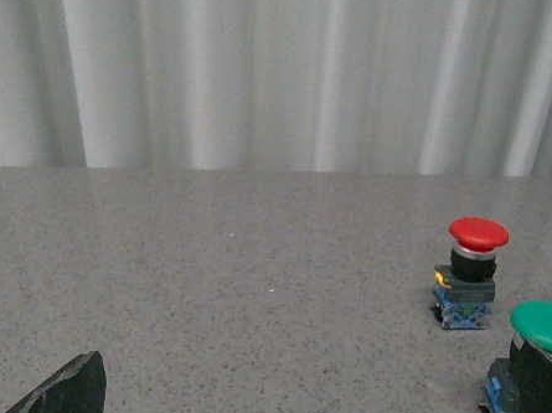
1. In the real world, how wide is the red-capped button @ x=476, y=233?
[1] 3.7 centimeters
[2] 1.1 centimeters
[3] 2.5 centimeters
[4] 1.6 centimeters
1
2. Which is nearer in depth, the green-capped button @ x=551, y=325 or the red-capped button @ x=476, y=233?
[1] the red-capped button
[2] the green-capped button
2
